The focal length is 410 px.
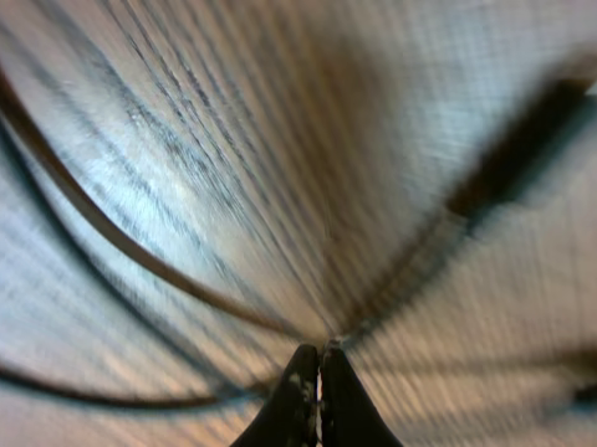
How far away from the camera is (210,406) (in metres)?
0.126

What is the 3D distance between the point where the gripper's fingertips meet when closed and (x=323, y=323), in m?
0.014

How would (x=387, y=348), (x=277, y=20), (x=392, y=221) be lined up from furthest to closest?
(x=387, y=348), (x=392, y=221), (x=277, y=20)

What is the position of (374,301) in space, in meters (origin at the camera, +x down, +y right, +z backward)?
(0.020, 0.020, -0.103)

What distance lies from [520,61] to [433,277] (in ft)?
0.170

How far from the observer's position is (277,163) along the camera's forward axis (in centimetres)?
8.5

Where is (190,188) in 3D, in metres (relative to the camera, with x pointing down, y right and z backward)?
(-0.008, -0.023, -0.088)

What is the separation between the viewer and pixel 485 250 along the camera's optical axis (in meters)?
0.095

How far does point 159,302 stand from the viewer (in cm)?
10.5

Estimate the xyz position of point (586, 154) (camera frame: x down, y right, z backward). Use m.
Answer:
(-0.015, 0.061, -0.082)

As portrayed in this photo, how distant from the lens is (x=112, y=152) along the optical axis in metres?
0.084

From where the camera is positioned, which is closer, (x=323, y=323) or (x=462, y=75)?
(x=462, y=75)

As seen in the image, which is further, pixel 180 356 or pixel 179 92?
pixel 180 356

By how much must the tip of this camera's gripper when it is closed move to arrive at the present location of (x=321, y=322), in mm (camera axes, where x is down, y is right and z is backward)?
(-8, 1, -12)

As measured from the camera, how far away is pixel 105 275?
0.331ft

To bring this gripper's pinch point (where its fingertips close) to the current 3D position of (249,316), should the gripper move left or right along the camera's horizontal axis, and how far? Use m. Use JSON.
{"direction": "left", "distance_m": 0.018}

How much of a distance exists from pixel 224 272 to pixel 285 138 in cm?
3.7

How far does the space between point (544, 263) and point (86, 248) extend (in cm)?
11.0

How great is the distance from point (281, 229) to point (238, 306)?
2.6cm

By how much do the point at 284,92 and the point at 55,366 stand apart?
10.2cm

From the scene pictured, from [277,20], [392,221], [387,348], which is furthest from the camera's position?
[387,348]

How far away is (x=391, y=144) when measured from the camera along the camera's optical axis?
0.268 ft

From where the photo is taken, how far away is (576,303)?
102mm

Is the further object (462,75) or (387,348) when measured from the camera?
(387,348)

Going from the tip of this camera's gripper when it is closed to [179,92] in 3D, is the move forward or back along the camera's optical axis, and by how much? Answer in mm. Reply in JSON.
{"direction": "back", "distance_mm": 17}

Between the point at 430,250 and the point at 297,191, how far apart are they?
0.115 ft

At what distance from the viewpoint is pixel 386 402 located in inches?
4.90
